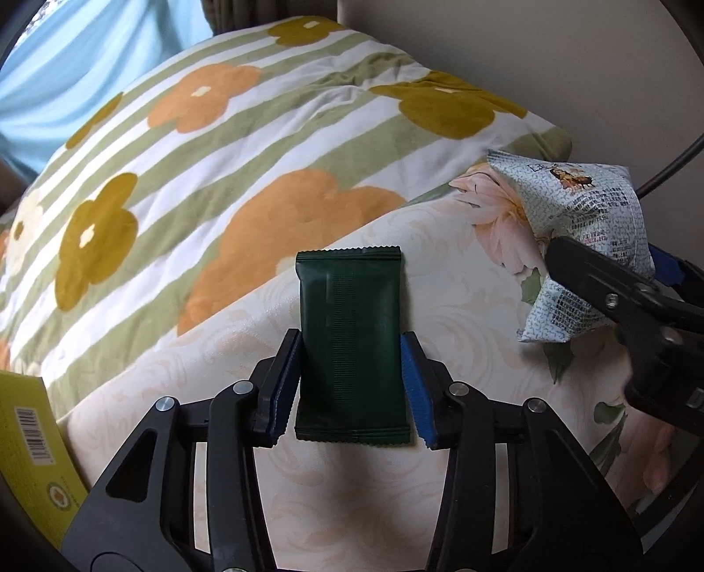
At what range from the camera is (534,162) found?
0.365ft

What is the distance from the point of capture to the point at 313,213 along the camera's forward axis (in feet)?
0.959

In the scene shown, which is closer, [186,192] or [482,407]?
[482,407]

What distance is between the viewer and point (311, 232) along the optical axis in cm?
28.4

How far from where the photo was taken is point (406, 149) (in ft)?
1.091

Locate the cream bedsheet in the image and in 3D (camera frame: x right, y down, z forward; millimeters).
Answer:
(308, 484), at (-20, 101, 97)

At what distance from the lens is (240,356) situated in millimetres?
118

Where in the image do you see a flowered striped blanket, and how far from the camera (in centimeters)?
(198, 176), 38.0 centimeters

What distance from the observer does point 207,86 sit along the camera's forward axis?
462mm

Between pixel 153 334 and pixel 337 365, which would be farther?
pixel 153 334

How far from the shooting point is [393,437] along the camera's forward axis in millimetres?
100

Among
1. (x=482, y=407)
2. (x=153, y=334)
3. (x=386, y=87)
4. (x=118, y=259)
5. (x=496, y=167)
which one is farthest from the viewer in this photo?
(x=386, y=87)

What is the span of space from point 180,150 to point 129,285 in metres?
0.265

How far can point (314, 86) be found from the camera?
460 millimetres

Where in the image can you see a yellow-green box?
(31, 449)

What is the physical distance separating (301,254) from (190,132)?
0.489 m

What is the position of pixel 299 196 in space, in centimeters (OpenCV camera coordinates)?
(-6.0, -8.5, 30.3)

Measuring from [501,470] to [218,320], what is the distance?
17.1 centimetres

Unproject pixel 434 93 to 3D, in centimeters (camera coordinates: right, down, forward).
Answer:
(14.4, -30.7, 38.2)

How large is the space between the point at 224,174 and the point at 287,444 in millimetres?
402

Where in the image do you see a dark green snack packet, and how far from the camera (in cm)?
[352, 343], 11.0 cm

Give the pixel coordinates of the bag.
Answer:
[581, 238]
